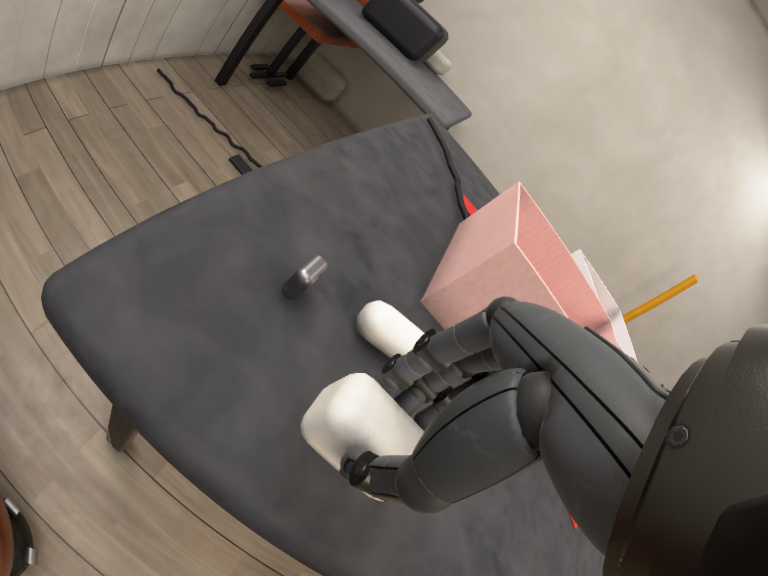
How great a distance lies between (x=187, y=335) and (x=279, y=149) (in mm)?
1554

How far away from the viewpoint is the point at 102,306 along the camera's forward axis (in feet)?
0.537

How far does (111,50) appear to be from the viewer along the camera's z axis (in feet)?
3.176

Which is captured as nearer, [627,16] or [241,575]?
[241,575]

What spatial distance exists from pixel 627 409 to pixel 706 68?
8.008 ft

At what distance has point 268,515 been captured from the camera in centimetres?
17.5

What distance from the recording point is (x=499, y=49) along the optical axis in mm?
1658

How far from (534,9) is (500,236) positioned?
195.2 centimetres

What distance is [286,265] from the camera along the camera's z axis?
28.0 cm

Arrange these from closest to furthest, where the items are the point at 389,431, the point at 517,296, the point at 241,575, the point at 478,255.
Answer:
the point at 389,431, the point at 517,296, the point at 478,255, the point at 241,575

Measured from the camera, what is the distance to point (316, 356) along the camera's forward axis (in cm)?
25.8

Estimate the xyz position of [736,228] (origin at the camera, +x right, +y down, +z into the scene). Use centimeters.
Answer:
(223.8, -37.8, 153.9)

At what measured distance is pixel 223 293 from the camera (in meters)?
0.228

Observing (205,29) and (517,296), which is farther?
(205,29)

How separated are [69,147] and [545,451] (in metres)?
1.360

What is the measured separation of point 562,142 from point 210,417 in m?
2.156

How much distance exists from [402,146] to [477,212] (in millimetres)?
168

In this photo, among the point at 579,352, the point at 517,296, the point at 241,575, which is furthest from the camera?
the point at 241,575

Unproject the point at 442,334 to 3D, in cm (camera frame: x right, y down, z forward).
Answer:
(2.2, 1.8, 13.8)

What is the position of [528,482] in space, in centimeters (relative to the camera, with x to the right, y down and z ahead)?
(16.9, 22.7, 36.4)

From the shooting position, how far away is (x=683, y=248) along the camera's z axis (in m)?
1.769

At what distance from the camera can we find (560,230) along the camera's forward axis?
81.03 inches

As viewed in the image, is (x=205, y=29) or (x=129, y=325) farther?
(x=205, y=29)
